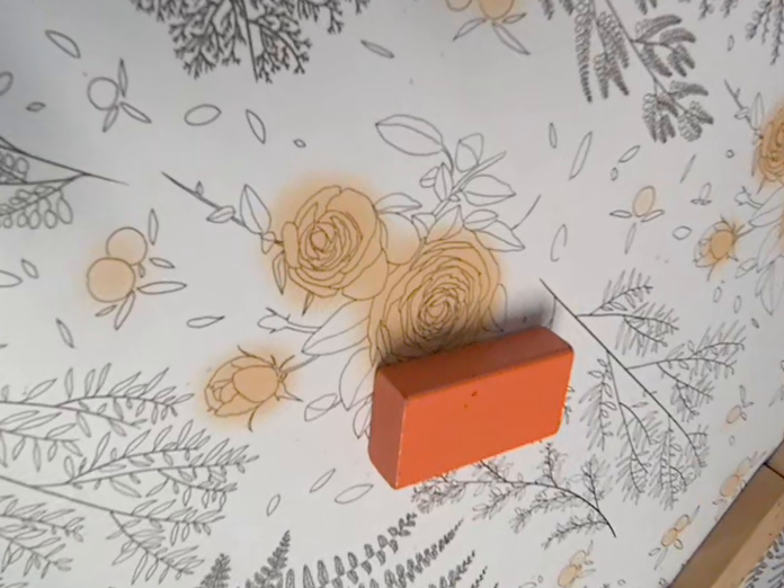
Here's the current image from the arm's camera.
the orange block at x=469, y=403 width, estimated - 3.2cm
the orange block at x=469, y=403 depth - 20.8cm
